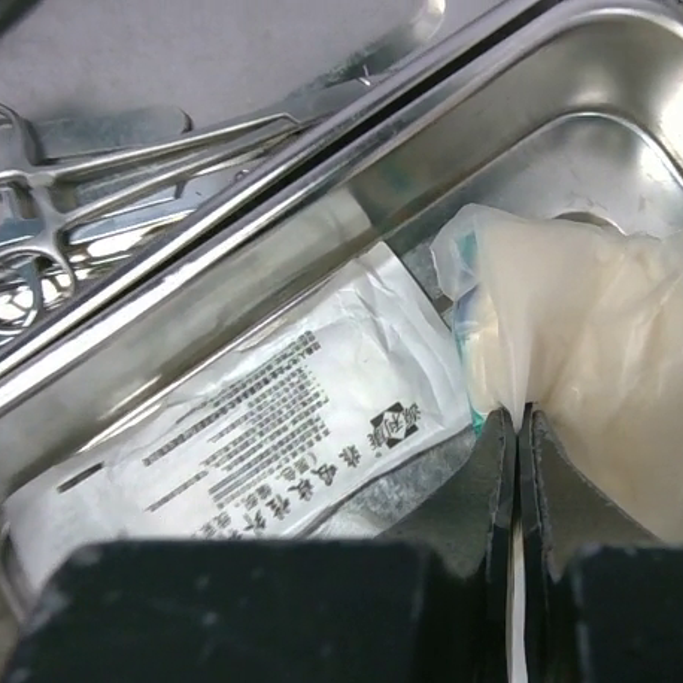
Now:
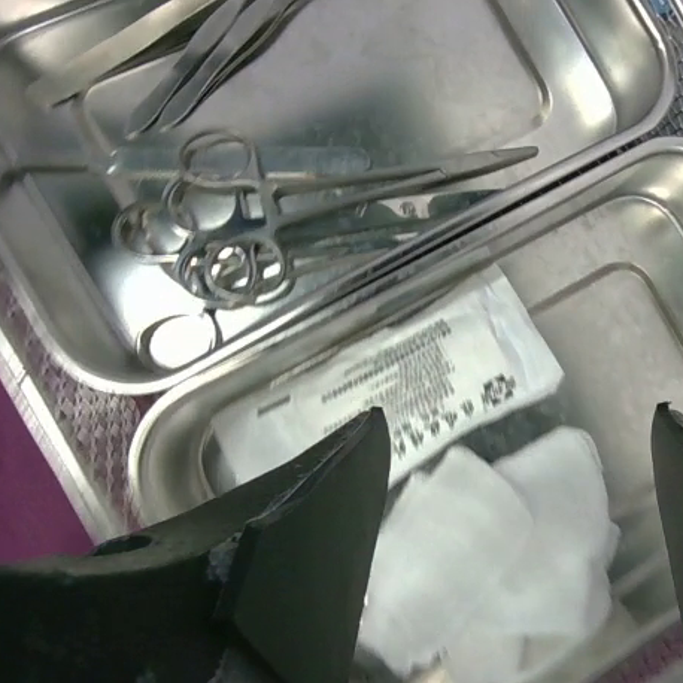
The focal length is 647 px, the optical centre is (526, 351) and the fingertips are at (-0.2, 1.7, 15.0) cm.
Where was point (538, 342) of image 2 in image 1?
[451, 348]
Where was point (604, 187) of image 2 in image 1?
[517, 92]
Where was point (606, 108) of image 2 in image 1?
out of view
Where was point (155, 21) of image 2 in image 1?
out of view
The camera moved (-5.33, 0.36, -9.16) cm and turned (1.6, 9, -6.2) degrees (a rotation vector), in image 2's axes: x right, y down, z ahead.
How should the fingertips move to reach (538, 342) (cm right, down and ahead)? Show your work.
In image 1: (451, 348)
Lens distortion: small
Corrected for the turn = (451, 348) rotated by (-1.6, -9, 6.2) degrees = (345, 352)
Shift in x = 345 - 538 = -193 px
Pixels from centre = 345 - 526 = -181 px
Depth = (focal length * move right - pixels from centre * move ahead) / shift = (647 * (-5.33) - (-181) * (-9.16)) / (-193) = (-3448.51 - 1657.96) / (-193) = -5106.47 / (-193) = 26.5 cm
Right of the camera = (x - centre x) * depth / focal length = (538 - 526) * 26.5 / 647 = 0.5 cm
Down from the camera = (y - centre y) * depth / focal length = (342 - 351) * 26.5 / 647 = -0.4 cm
Offset = (right, down, depth) - fingertips = (0.5, -0.4, 26.5) - (-0.2, 1.7, 15.0) = (0.7, -2.1, 11.5) cm
Would closing now pinch that exact spot? no
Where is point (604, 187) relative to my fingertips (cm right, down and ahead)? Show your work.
In image 1: (517, 92)
Lens distortion: small
Corrected for the turn = (517, 92) rotated by (-1.6, -9, 6.2) degrees = (442, 105)
Shift in x = 442 - 604 = -162 px
Pixels from centre = 442 - 526 = -84 px
Depth = (focal length * move right - pixels from centre * move ahead) / shift = (647 * (-5.33) - (-84) * (-9.16)) / (-162) = (-3448.51 - 769.44) / (-162) = -4217.95 / (-162) = 26.0 cm
Right of the camera = (x - centre x) * depth / focal length = (604 - 526) * 26.0 / 647 = 3.1 cm
Down from the camera = (y - centre y) * depth / focal length = (187 - 351) * 26.0 / 647 = -6.6 cm
Offset = (right, down, depth) - fingertips = (3.1, -6.6, 26.0) - (-0.2, 1.7, 15.0) = (3.3, -8.3, 11.0) cm
Would closing now pinch that exact spot? no
